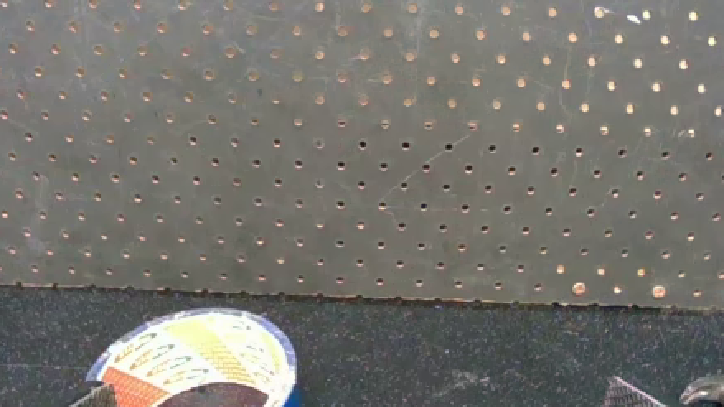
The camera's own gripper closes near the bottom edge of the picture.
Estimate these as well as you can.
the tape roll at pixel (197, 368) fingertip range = 21 centimetres.
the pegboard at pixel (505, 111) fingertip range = 25 centimetres.
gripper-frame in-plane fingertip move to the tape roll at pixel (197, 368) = 9 centimetres to the left, 13 centimetres down.
